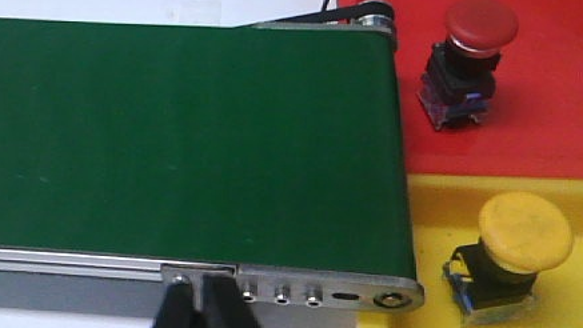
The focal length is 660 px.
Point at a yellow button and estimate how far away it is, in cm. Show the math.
Position in the image: (527, 235)
Opposite edges: (526, 192), (526, 272)
Apparent size = 272 - 192 = 80 px
True size ≈ 3.6 cm
Depth = focal length · true size / apparent size = 660 · 3.6 / 80 = 29.7 cm
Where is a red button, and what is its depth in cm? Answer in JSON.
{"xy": [480, 22], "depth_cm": 35.5}
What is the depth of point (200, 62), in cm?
36.0
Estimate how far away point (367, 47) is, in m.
0.36
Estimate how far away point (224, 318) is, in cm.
9.6
